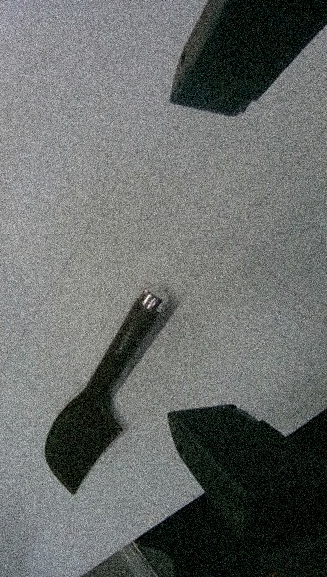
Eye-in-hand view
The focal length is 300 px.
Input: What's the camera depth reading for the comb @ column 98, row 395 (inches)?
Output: 9.1
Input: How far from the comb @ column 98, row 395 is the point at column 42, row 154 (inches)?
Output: 8.1
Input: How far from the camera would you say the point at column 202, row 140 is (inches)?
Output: 7.4
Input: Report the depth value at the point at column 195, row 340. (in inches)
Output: 8.0
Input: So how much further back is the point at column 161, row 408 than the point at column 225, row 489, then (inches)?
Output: 6.3
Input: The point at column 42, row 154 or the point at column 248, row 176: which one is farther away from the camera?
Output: point at column 42, row 154
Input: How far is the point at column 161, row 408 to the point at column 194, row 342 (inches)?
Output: 2.4
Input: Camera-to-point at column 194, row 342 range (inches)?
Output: 8.1
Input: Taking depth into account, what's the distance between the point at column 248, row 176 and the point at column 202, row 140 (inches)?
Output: 1.5
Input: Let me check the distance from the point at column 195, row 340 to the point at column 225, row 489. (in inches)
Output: 5.7
